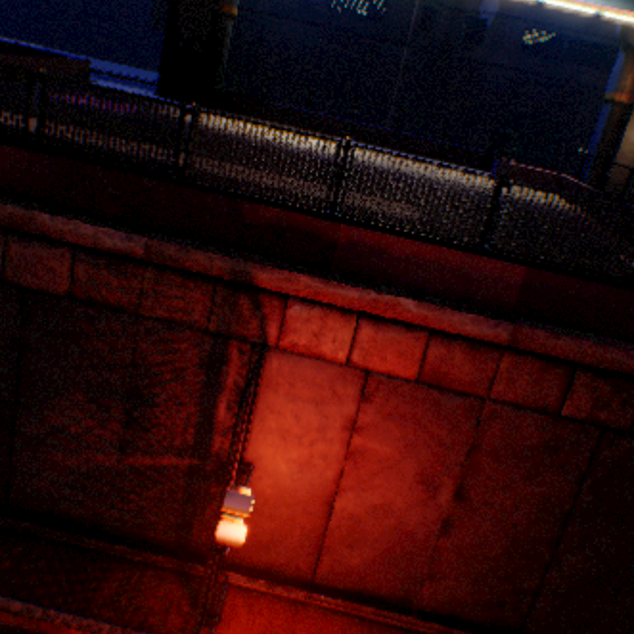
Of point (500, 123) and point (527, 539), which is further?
point (500, 123)

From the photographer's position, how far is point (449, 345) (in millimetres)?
10140

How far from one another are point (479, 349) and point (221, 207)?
4808 millimetres

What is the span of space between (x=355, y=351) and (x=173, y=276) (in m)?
3.27

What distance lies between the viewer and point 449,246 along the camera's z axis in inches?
386

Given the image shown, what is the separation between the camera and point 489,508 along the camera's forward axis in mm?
11287

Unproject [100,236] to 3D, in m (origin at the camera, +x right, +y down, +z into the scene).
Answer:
(-3.49, -1.34, 9.80)

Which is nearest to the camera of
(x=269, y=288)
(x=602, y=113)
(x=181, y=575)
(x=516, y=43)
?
(x=269, y=288)

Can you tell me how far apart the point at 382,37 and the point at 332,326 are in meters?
33.4

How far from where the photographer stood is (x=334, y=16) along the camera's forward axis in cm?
3770

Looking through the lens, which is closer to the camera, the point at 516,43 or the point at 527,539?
the point at 527,539

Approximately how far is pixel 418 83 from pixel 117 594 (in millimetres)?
36992

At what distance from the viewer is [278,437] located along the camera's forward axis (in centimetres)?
1114

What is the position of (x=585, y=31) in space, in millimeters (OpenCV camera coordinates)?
(16822, -17983, 36757)

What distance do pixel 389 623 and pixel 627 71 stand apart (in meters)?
26.8

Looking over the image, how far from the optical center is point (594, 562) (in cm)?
1148

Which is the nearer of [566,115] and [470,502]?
[470,502]

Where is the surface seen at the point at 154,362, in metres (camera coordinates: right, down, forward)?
(-2.83, 0.75, 10.80)

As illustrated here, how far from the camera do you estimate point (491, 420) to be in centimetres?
1062

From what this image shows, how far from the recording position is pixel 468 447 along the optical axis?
1085 centimetres

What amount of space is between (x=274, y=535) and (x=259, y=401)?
9.19 ft

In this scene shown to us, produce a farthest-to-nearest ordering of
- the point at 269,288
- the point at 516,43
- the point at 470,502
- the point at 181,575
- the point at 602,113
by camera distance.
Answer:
the point at 516,43 > the point at 602,113 > the point at 181,575 > the point at 470,502 > the point at 269,288

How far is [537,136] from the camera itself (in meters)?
42.6
